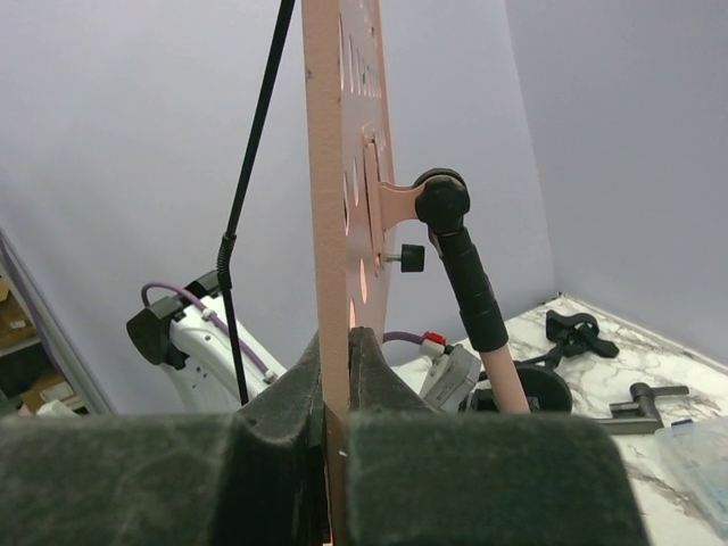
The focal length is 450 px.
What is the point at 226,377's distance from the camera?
0.468 m

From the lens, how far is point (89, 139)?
2.452ft

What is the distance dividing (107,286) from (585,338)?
90.0 centimetres

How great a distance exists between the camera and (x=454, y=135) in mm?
929

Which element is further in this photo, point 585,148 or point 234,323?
point 585,148

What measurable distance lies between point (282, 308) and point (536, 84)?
0.694m

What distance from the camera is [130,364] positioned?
0.871 metres

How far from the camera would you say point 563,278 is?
3.500 feet

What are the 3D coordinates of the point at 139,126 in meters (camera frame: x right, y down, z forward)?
(-0.394, -0.258, 0.762)

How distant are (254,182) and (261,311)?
26.2 centimetres

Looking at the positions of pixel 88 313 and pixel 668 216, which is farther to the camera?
pixel 88 313

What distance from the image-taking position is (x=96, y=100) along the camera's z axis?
0.735 meters

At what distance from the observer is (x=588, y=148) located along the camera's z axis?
33.04 inches

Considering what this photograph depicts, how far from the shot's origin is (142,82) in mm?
746

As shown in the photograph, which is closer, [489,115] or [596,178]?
[596,178]

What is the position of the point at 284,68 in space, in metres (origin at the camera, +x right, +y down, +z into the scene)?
(-0.149, -0.375, 0.801)

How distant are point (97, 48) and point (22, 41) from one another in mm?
103
